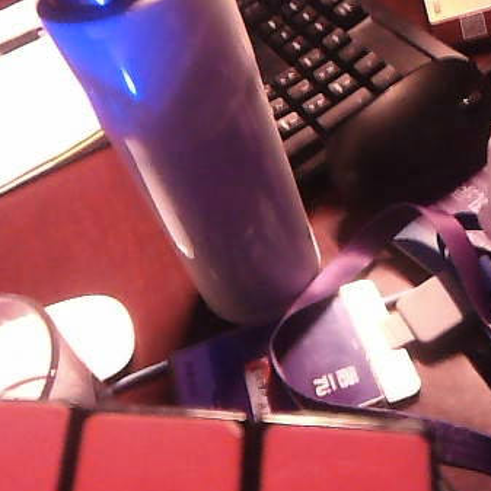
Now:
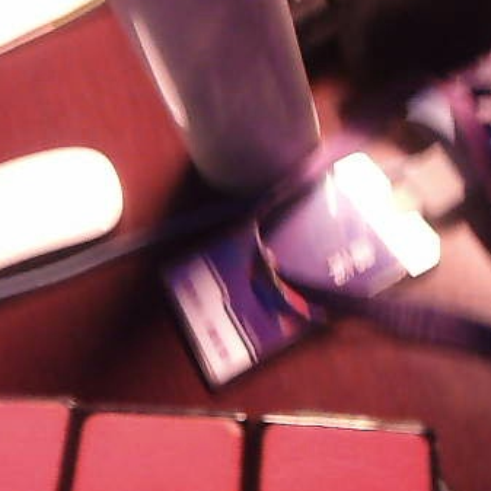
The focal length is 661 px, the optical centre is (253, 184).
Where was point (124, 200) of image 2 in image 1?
[136, 339]
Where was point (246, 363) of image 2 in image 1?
out of view
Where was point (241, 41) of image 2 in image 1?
[243, 189]
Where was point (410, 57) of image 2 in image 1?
[397, 182]
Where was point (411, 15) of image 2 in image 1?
[395, 145]
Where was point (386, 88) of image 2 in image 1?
[378, 211]
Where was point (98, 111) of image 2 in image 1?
[102, 247]
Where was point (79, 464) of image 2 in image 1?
on the gripper
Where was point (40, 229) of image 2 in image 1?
hidden
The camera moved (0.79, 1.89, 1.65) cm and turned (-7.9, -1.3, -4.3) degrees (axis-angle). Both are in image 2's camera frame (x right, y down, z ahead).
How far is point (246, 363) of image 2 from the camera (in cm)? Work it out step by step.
Same point in image 1: out of view, so can't triangulate
Depth ≈ 25.7 cm
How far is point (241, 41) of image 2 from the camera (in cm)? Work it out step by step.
Same point in image 1: (243, 189)
Lens distortion: small
Corrected for the turn = (243, 189) rotated by (7.9, 1.3, 4.3) degrees = (261, 97)
Parallax in y = 97 - 41 = 56 px
Pixels from centre = 97 - 184 = -87 px
Depth = (focal length × move down - pixels from centre × move ahead) / parallax = (661 × 1.89 - (-87) × 1.65) / 56 = (1249.29 - (-143.55)) / 56 = 1392.84 / 56 = 24.9 cm
